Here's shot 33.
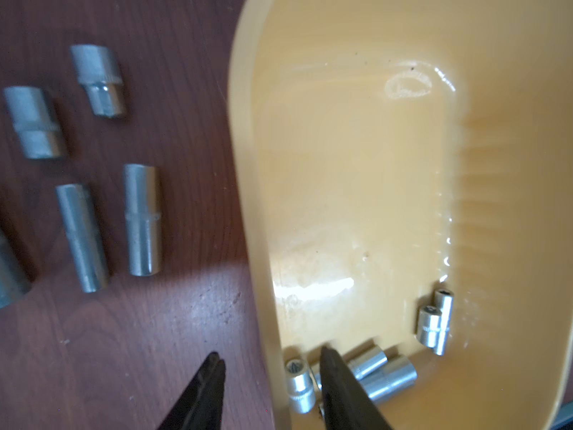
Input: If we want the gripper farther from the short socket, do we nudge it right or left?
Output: right
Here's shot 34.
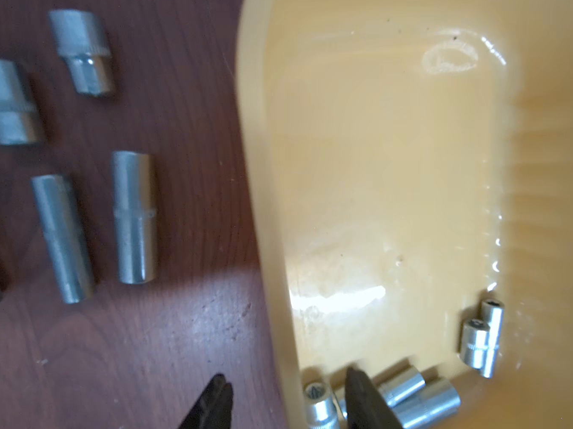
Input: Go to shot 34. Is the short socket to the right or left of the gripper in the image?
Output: left
